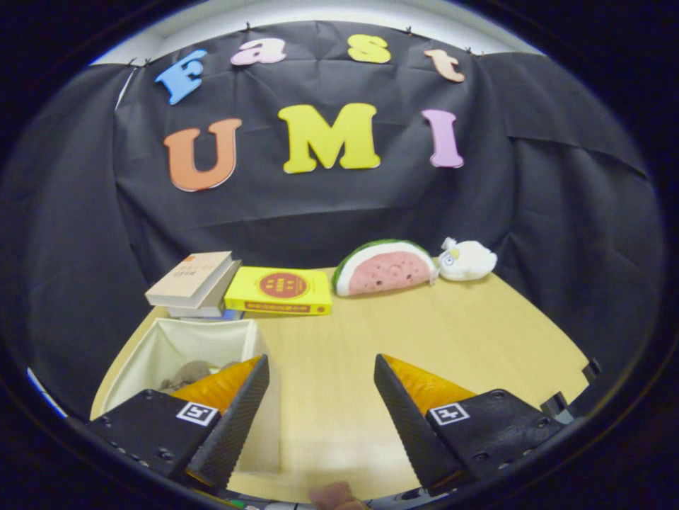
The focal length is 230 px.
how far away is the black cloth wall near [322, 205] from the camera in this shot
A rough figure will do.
83 cm
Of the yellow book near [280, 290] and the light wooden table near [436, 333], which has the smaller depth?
the light wooden table
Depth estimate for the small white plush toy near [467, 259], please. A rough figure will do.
61 cm
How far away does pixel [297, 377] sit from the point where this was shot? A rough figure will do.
35 cm
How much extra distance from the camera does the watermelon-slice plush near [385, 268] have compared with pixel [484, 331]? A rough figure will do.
15 cm
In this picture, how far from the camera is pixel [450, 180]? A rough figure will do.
84 cm
